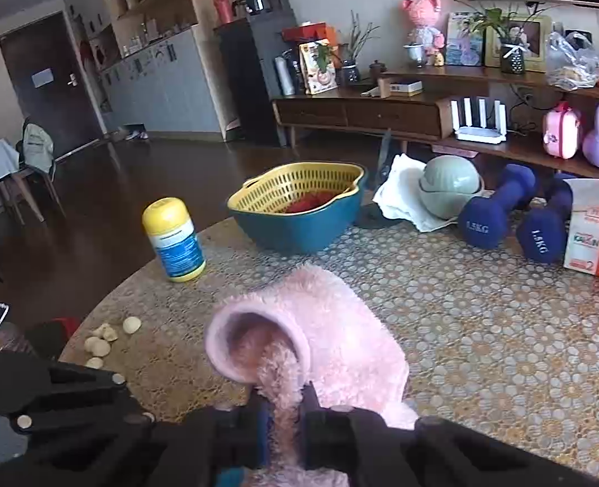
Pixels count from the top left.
[request] How far off is pixel [349, 157] from pixel [85, 452]?
a) 9.04 m b) 2.26 m c) 4.52 m
[reply] b
[request] Tell me whether pixel [349, 157] is closer to the camera than pixel [436, 74].
a) Yes b) No
[reply] b
[request] Let me know the depth of pixel [595, 458].
a) 0.47 m b) 0.23 m
[reply] b
